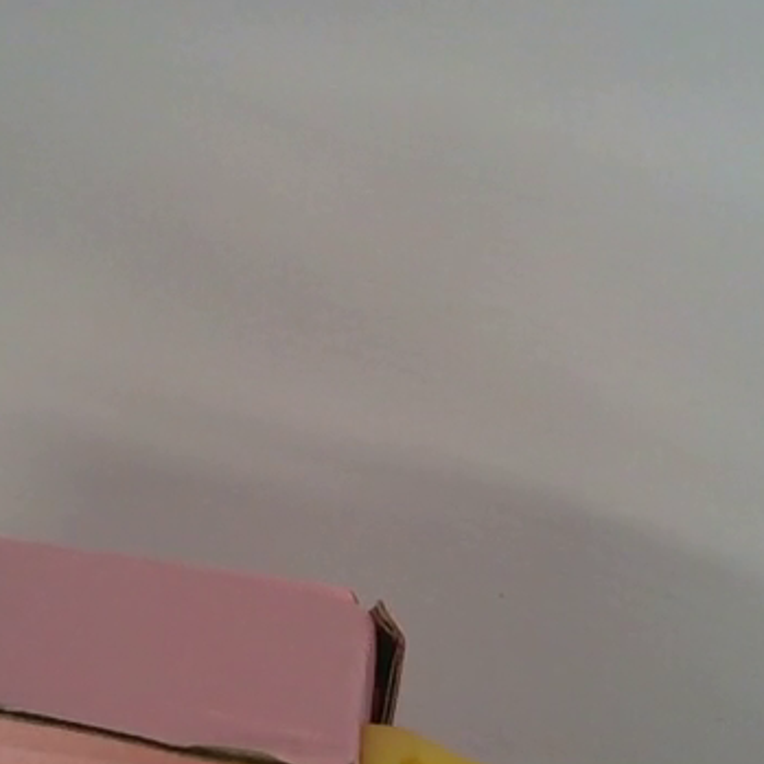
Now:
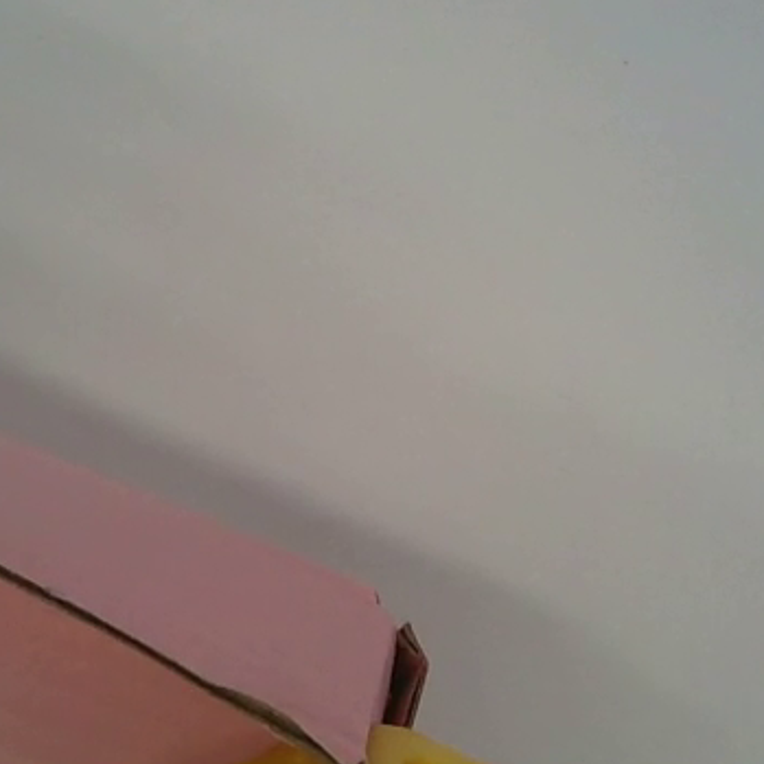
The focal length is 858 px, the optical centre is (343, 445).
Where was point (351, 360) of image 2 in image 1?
[441, 329]
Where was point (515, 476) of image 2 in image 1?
[625, 431]
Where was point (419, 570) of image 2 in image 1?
[518, 547]
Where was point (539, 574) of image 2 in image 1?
[654, 539]
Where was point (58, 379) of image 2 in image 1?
[160, 394]
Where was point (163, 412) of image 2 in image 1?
[256, 413]
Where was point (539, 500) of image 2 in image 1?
[654, 455]
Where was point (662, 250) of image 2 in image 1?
out of view
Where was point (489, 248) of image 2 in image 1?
[592, 175]
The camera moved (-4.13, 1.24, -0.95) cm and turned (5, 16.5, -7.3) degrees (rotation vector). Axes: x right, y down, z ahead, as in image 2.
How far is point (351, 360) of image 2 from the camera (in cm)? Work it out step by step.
Same point in image 1: (441, 329)
Lens distortion: small
Without the rotation = (441, 329) rotated by (-5, -16.5, 7.3) degrees = (202, 402)
Disparity in x = 202 - 351 = -149 px
Pixels from centre = 202 - 343 = -141 px
Depth = (focal length · move right - pixels from centre · move ahead) / disparity = (858 · (-4.13) - (-141) · (-0.95)) / (-149) = (-3543.54 - 133.95) / (-149) = -3677.49 / (-149) = 24.7 cm
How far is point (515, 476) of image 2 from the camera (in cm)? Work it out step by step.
Same point in image 1: (625, 431)
Lens distortion: small
Without the rotation = (625, 431) rotated by (-5, -16.5, 7.3) degrees = (364, 524)
Disparity in x = 364 - 515 = -151 px
Pixels from centre = 364 - 343 = 21 px
Depth = (focal length · move right - pixels from centre · move ahead) / disparity = (858 · (-4.13) - 21 · (-0.95)) / (-151) = (-3543.54 - (-19.95)) / (-151) = -3523.59 / (-151) = 23.3 cm
